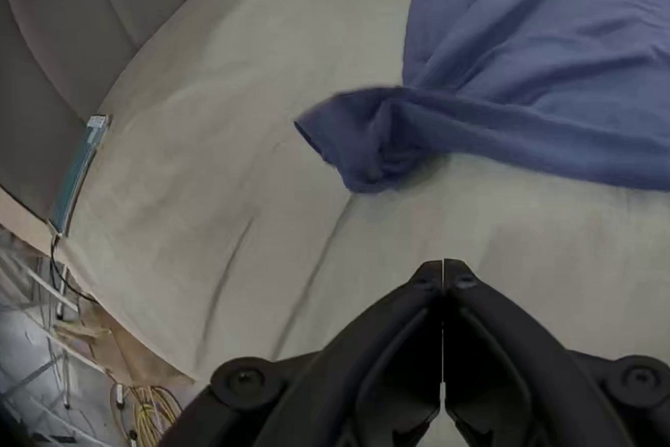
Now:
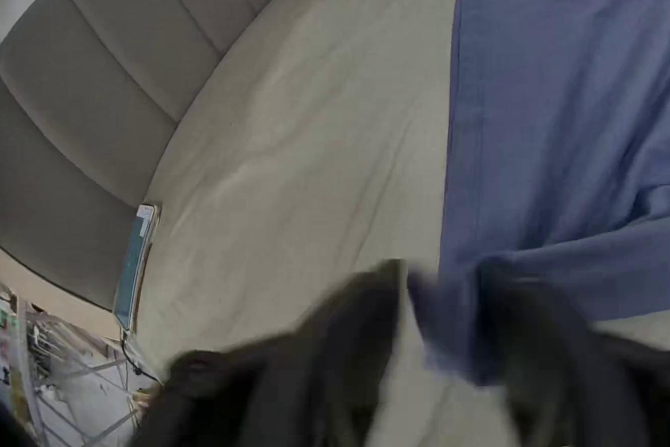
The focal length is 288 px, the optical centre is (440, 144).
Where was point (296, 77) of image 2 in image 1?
[254, 18]
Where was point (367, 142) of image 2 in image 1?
[301, 70]
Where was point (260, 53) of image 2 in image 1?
out of view
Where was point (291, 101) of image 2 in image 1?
[246, 36]
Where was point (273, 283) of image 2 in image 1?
[201, 172]
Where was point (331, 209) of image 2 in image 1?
[261, 116]
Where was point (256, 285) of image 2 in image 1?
[186, 175]
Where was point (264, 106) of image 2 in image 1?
[222, 38]
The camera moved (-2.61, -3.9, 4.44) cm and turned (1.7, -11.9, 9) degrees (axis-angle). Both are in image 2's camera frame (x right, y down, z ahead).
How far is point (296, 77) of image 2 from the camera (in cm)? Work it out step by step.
Same point in image 1: (254, 18)
Lens distortion: too large to triangulate
Depth by eye ≈ 28.0 cm
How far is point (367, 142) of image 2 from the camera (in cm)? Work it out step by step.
Same point in image 1: (301, 70)
Lens distortion: too large to triangulate
Depth by eye ≈ 20.0 cm
